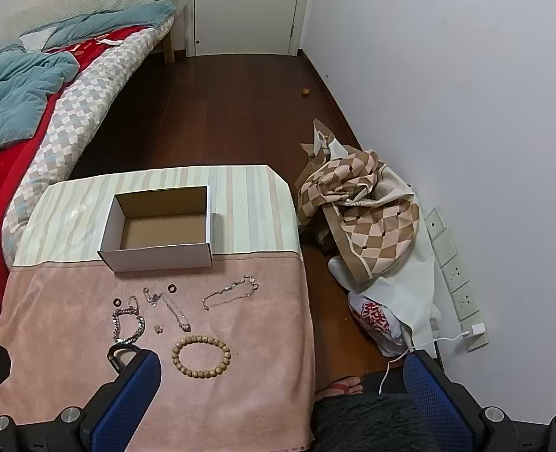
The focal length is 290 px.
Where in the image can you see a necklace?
[169,305]

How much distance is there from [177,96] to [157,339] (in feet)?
5.413

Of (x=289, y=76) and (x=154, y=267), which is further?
(x=289, y=76)

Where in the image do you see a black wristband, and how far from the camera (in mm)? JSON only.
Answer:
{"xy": [118, 354], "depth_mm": 349}

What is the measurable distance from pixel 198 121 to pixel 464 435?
5.235 feet

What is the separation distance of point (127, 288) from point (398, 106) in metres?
1.050

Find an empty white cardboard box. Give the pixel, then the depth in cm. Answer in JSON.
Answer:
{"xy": [160, 232], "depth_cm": 48.5}

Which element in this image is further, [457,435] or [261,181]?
[261,181]

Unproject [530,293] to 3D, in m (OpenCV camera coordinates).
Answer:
(0.560, 0.122, 0.447)

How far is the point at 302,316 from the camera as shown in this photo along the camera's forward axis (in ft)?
1.426

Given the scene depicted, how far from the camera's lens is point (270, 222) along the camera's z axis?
1.705 feet

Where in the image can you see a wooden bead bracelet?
(201,355)

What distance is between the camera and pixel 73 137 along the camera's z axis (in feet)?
2.129

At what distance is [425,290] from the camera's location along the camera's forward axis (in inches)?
29.15

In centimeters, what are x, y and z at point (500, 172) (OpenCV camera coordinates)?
(53.3, -15.4, 54.2)

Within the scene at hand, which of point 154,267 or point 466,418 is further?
point 154,267

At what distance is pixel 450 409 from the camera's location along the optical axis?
0.204 feet

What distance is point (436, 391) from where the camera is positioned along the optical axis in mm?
72

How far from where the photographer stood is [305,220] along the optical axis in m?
0.902

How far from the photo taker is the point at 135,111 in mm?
1484

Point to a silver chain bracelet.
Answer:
(127, 321)

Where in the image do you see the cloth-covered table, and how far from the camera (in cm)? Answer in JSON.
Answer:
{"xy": [64, 326], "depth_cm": 35.8}

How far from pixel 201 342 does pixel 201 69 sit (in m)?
2.071
